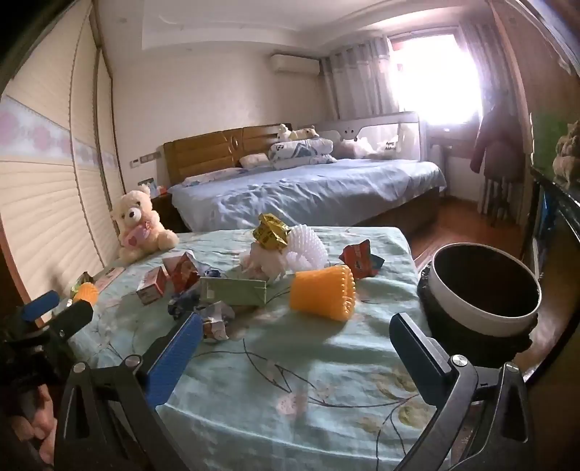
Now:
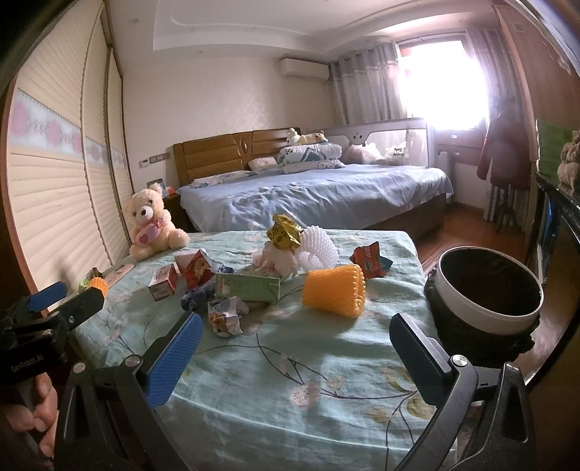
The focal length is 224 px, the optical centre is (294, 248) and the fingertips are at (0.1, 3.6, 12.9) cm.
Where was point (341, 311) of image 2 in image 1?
[330, 315]
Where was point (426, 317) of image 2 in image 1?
[420, 319]
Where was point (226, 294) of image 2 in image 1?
[210, 298]
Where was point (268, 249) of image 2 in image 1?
[255, 250]
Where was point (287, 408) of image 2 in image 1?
[274, 418]
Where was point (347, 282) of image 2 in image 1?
[335, 284]
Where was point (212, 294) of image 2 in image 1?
[198, 298]
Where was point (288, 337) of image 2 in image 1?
[276, 342]
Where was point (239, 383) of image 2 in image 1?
[225, 391]
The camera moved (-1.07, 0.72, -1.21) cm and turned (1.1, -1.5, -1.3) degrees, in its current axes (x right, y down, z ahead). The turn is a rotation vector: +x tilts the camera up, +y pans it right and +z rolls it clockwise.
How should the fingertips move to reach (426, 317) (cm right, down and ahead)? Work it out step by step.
Same point in image 1: (420, 319)
Lens distortion: significant, but it mostly cancels in the depth
Without the rotation = (420, 319) rotated by (-1.1, 1.5, 1.3) degrees = (427, 328)
Parallax in y = 328 − 317 = 11 px
Pixels from centre = 328 − 248 = 80 px
Depth = (focal length × move down − pixels from centre × move ahead) / parallax = (224 × 0.72 − 80 × (-1.21)) / 11 = (161.28 − (-96.8)) / 11 = 258.08 / 11 = 23.5 cm
Right of the camera ≈ 16.5 cm
Down from the camera ≈ 8.5 cm
From the fingertips = (right, down, depth) − fingertips = (16.5, 8.5, 23.5) − (0.1, 3.6, 12.9) = (16.4, 4.9, 10.6) cm
Is that point where the fingertips would close? no
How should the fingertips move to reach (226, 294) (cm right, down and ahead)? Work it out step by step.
Same point in image 1: (210, 298)
Lens distortion: too large to triangulate
Estimated depth ≈ 27.1 cm
Right of the camera ≈ -8.6 cm
Down from the camera ≈ 5.7 cm
From the fingertips = (right, down, depth) − fingertips = (-8.6, 5.7, 27.1) − (0.1, 3.6, 12.9) = (-8.7, 2.1, 14.2) cm
Is that point where the fingertips would close? no
